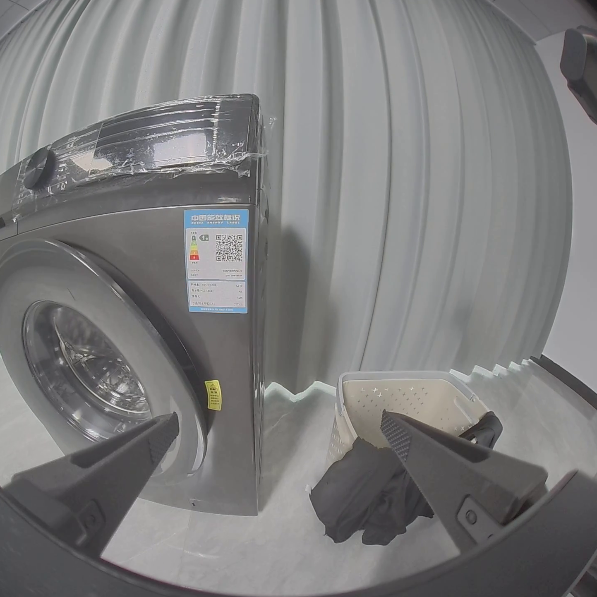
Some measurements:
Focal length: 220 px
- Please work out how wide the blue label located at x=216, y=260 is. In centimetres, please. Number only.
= 6.7
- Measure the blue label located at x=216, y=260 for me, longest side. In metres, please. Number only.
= 0.110
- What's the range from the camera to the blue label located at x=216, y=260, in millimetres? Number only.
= 217
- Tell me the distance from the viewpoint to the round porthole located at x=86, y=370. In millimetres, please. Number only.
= 383
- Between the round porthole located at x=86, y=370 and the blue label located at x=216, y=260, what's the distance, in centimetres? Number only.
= 45.0
